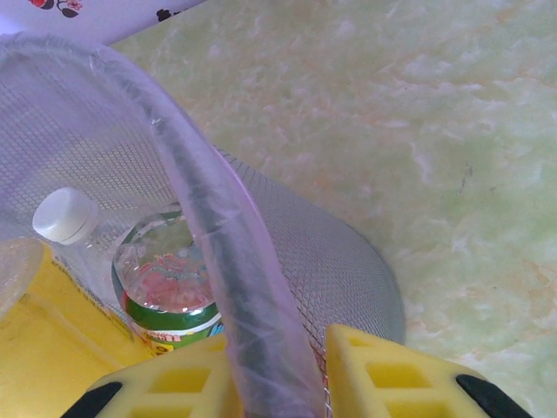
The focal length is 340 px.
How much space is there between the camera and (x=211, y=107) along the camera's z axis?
1.461ft

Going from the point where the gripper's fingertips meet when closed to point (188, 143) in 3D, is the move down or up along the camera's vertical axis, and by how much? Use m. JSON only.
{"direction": "up", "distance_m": 0.050}

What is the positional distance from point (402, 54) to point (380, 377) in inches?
13.47

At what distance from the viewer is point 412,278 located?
30.3 cm

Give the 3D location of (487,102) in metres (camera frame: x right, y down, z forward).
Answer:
(0.182, -0.094, 0.295)

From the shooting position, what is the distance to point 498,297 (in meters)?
0.271

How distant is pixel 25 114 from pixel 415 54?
32.5 centimetres

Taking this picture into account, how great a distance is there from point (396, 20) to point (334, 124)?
0.400 feet

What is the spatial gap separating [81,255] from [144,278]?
86mm

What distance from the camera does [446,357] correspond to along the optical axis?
0.924ft

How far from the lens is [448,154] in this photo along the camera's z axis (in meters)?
0.304

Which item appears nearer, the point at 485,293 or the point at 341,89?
the point at 485,293

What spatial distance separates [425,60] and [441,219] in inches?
6.10

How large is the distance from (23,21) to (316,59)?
1.644 ft

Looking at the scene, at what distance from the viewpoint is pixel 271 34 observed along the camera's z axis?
0.416m

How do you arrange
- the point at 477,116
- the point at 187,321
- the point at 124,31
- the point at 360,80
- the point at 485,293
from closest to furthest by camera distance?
the point at 187,321 < the point at 485,293 < the point at 477,116 < the point at 360,80 < the point at 124,31

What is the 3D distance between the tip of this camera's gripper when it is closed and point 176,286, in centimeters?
6.8

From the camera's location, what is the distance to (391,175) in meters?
0.325

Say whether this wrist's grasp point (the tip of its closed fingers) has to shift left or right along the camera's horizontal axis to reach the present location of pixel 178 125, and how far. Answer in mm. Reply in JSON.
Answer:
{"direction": "left", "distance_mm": 24}

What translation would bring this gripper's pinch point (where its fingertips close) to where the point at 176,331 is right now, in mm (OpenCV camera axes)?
(-46, 15, 50)

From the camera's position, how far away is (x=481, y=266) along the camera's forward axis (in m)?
0.279

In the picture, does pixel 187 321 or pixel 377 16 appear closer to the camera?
pixel 187 321

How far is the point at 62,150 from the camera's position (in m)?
0.177

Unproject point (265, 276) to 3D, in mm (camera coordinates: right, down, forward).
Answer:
(-3, 12, 62)

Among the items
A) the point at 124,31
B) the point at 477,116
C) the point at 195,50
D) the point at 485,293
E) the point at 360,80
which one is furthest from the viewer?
the point at 124,31

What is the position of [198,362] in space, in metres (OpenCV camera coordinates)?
(-0.017, 0.032, 0.071)

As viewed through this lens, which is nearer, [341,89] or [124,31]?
[341,89]
